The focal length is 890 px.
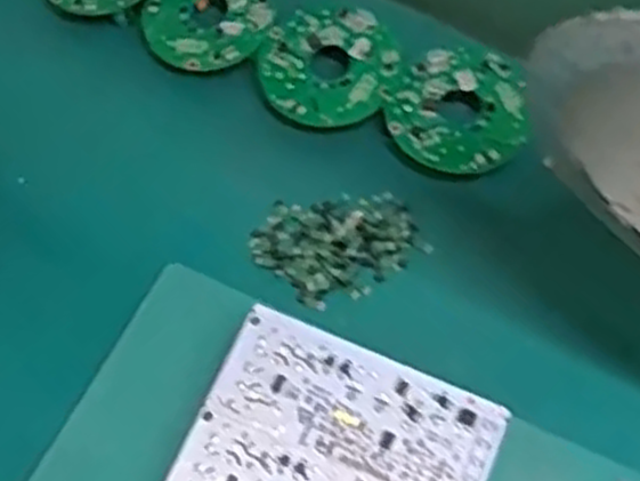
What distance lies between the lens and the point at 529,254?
388 millimetres

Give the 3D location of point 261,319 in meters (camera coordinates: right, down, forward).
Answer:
(-0.023, 0.031, 0.342)

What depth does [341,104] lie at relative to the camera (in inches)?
16.31

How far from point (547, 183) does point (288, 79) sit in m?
0.126

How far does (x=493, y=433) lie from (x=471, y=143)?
0.134 meters

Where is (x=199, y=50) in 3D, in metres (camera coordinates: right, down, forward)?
(-0.058, -0.089, 0.428)

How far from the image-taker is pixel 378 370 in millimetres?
337

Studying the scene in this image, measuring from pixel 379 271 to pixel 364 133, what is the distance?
2.68 inches

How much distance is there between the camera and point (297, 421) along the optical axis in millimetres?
327

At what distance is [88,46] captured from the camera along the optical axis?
44.0 centimetres

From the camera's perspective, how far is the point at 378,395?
1.094 ft

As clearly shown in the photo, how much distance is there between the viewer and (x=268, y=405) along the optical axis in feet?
1.079

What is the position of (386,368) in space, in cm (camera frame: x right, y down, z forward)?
(2.5, 4.9, 33.7)

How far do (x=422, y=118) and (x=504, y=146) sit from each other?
38mm

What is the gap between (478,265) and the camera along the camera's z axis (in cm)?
38.8

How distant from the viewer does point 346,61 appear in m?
0.424

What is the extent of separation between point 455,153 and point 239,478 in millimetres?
172

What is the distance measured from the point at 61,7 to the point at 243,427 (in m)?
0.242
